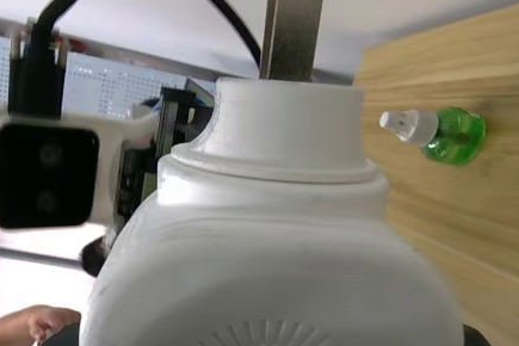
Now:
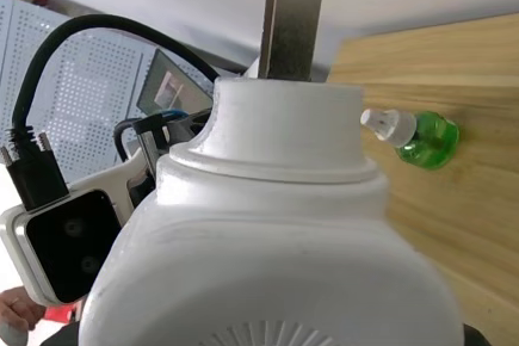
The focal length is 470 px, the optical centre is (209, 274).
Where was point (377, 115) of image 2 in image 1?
[396, 116]
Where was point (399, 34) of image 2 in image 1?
[418, 34]
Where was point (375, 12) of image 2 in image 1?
[391, 17]
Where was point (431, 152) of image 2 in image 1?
[458, 147]
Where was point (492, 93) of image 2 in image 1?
[515, 81]
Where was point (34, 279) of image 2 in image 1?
moved
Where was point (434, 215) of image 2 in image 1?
[467, 211]
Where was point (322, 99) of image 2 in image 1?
on the gripper
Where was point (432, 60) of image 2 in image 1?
[452, 56]
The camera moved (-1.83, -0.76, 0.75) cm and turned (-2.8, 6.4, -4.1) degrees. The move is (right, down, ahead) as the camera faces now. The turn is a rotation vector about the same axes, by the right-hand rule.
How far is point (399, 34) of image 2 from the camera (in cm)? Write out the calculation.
In image 1: (418, 34)
Lens distortion: too large to triangulate
Depth ≈ 51.2 cm
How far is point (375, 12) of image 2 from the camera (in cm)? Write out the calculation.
In image 1: (391, 17)
Lens distortion: too large to triangulate
Depth ≈ 50.3 cm
